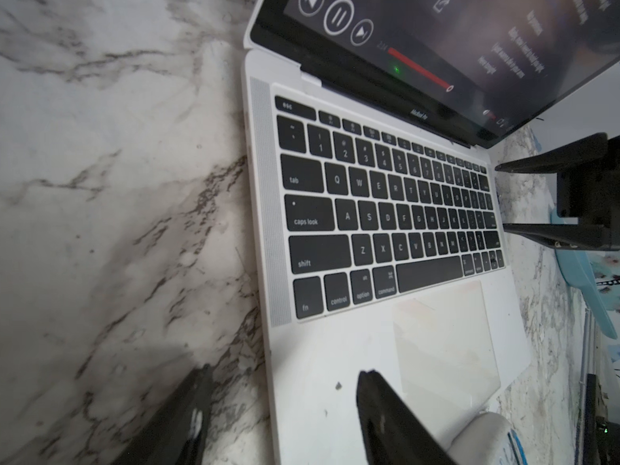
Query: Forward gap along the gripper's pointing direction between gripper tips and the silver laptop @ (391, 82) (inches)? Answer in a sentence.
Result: The approach depth from the fingertips to the silver laptop @ (391, 82) is about 4.6 inches.
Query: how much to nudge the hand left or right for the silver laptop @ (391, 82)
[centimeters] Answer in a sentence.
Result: In the left-right direction, the silver laptop @ (391, 82) is displaced from the claw by 6.5 centimeters to the right.
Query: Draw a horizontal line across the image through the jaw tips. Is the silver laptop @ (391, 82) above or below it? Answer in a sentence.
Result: In the image, the silver laptop @ (391, 82) is above the jaw tips.
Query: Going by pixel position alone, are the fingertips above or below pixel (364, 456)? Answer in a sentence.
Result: The fingertips appear above pixel (364, 456) in the image.
